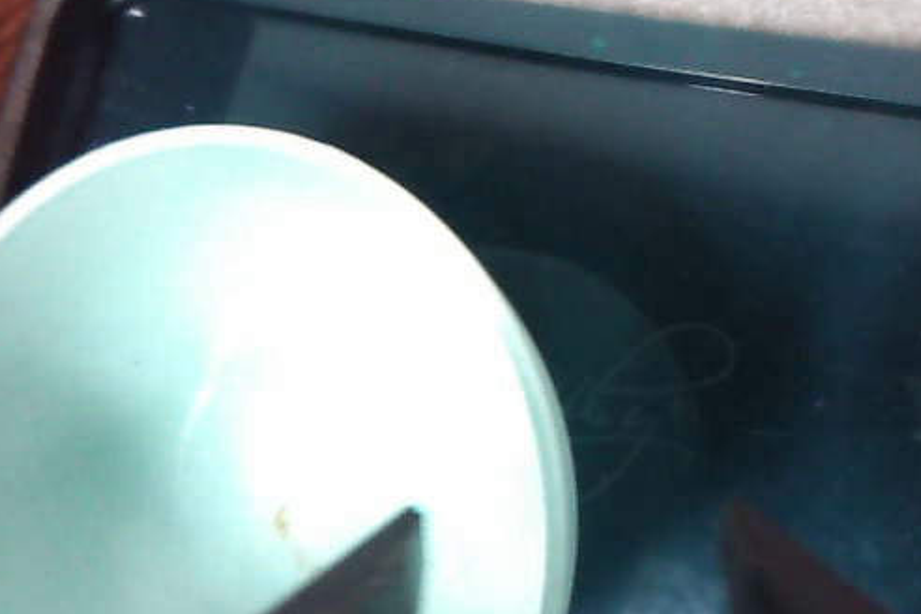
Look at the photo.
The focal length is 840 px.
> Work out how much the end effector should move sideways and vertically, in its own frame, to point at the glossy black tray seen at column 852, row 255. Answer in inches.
Move 2.0 inches right and 1.1 inches up.
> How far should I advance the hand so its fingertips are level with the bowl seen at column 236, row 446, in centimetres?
Still 4.9 centimetres.
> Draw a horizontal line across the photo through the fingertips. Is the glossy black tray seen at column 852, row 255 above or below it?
In the photo, the glossy black tray seen at column 852, row 255 is above the fingertips.
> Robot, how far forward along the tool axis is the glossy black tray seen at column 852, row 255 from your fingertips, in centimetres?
4.4 centimetres along the approach axis.
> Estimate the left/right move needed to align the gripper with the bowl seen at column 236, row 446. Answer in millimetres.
I'd say 69 millimetres left.
